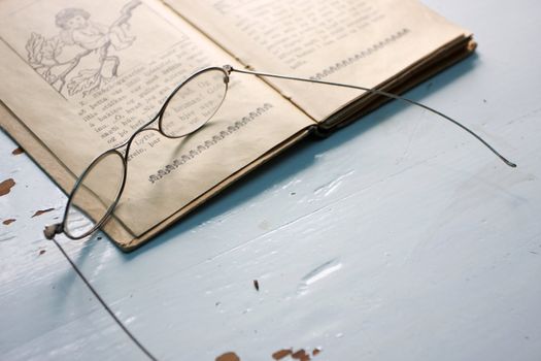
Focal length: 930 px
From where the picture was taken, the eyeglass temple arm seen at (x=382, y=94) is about 388 millimetres away.
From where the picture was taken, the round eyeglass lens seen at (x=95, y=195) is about 362 millimetres away.
